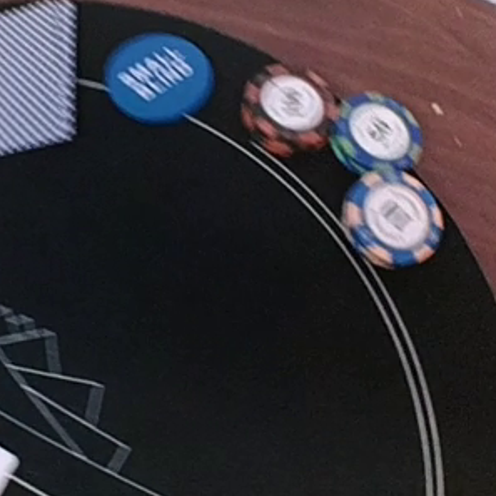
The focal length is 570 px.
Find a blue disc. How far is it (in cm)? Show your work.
Pixel: (159, 74)
Endpoints: (106, 79), (212, 79)
Size in the image = 212 − 106 = 106 px
Real size ≈ 4.9 cm
Distance = focal length × real size / size in the image = 570 × 4.9 / 106 = 26.3 cm
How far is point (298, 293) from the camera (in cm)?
22.3
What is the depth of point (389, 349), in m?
0.215
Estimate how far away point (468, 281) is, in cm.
22.3
